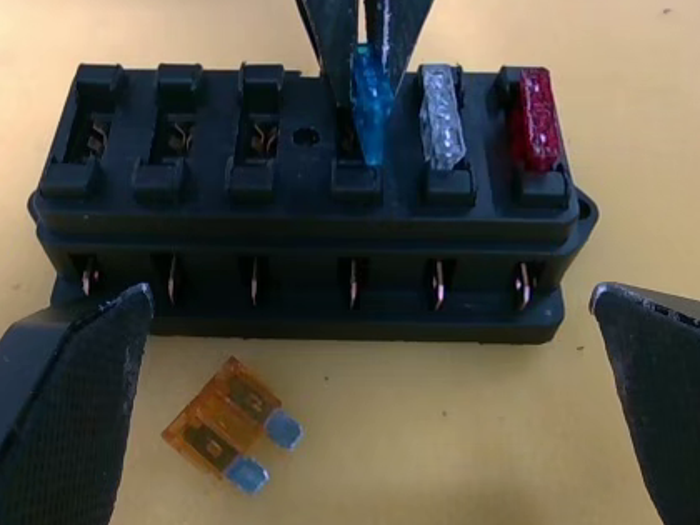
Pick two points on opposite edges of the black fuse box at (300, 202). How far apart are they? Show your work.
True size ≈ 10.3 cm
Edges: (30, 201), (594, 205)
Size in the image = √((594 - 30)² + (205 - 201)²) = 564 px
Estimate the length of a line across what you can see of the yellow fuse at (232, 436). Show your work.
True size ≈ 1.7 cm
Edges: (203, 469), (271, 394)
Size in the image = √((271 - 203)² + (469 - 394)²) = 101 px
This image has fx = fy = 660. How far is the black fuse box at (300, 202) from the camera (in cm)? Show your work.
Distance from the camera = focal length × true size / size in the image = 660 × 10.3 / 564 = 12.1 cm
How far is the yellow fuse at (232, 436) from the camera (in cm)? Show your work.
Distance from the camera = focal length × true size / size in the image = 660 × 1.7 / 101 = 11.1 cm
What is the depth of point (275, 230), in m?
0.109
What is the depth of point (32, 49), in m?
0.170
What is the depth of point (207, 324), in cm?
12.0
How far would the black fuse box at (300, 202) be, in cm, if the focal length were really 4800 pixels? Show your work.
Distance from the camera = focal length × true size / size in the image = 4800 × 10.3 / 564 = 87.7 cm
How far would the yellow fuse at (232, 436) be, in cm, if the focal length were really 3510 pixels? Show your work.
Distance from the camera = focal length × true size / size in the image = 3510 × 1.7 / 101 = 59.1 cm
